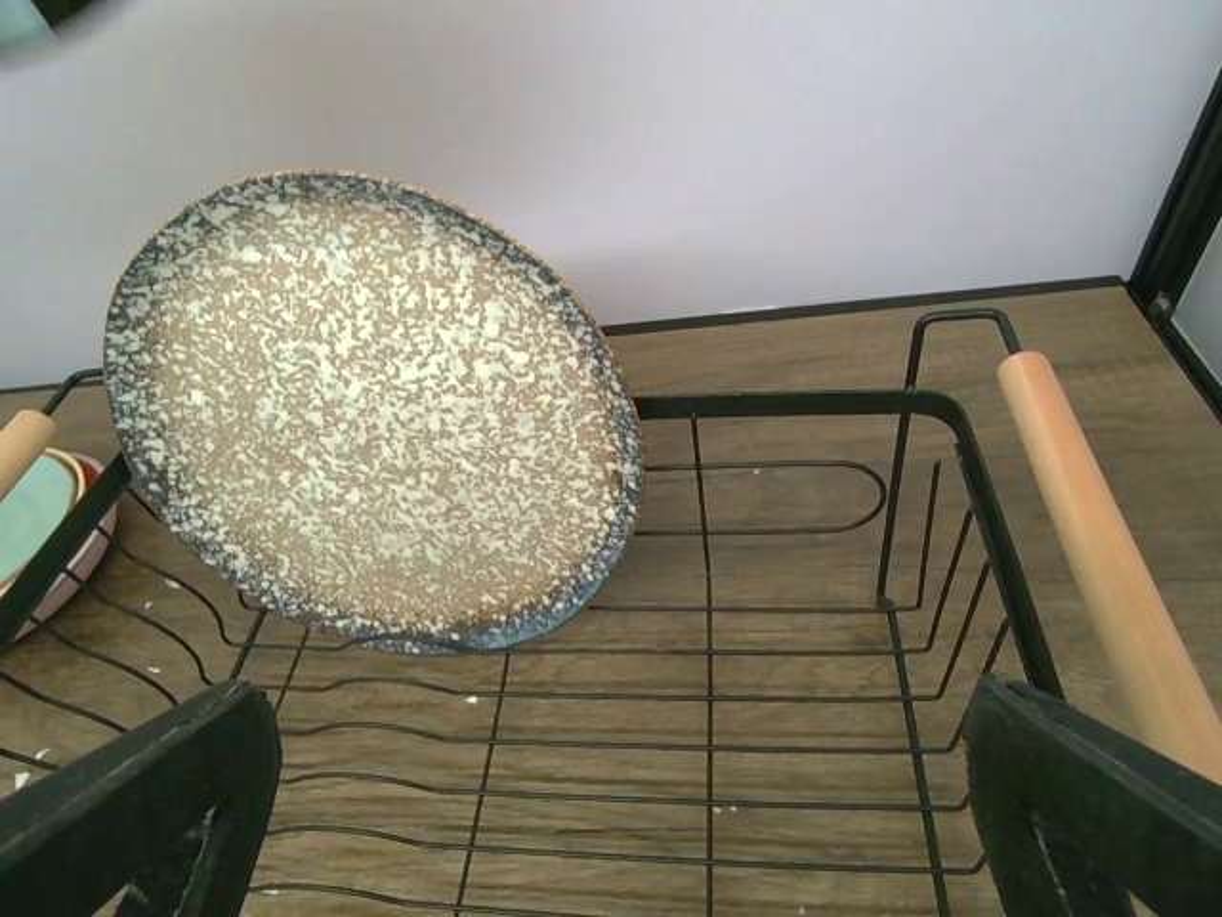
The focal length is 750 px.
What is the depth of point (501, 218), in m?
0.599
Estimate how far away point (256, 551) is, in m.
0.427
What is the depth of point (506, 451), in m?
0.373
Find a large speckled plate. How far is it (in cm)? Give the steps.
Location: (375, 415)
Edges: (142, 251), (605, 575)
Size in the image = √((605 − 142)² + (575 − 251)²) = 565 px
Actual size ≈ 26.3 cm
Distance from the camera = focal length × actual size ÷ size in the image = 750 × 26.3 ÷ 565 = 34.9 cm
